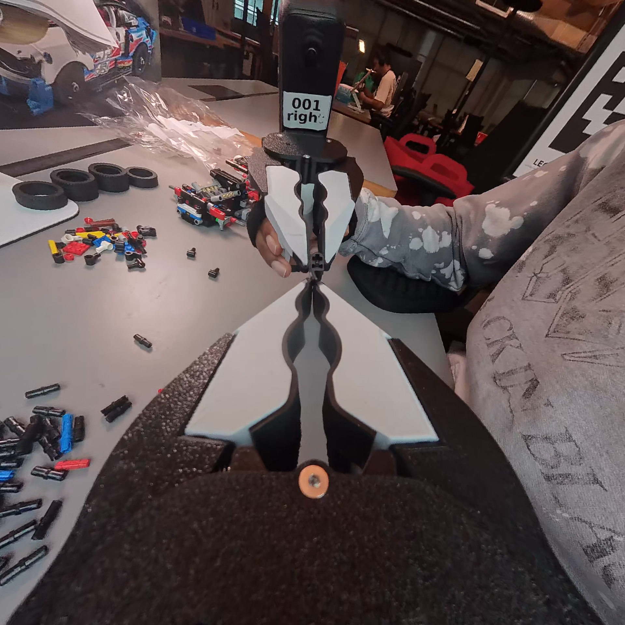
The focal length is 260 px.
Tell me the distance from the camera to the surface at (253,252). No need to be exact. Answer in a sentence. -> From the lens, the surface at (253,252) is about 37 cm away.
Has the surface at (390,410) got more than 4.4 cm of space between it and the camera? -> yes
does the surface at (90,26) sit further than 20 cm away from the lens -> yes
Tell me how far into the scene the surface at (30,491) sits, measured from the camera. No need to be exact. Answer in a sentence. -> The distance from the camera to the surface at (30,491) is 14 cm.
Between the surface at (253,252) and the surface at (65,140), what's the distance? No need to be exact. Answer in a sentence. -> In the real scene, the surface at (253,252) and the surface at (65,140) are separated by 38 cm, point to point.
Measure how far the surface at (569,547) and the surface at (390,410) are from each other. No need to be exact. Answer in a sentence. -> The distance from the surface at (569,547) to the surface at (390,410) is 21 cm.
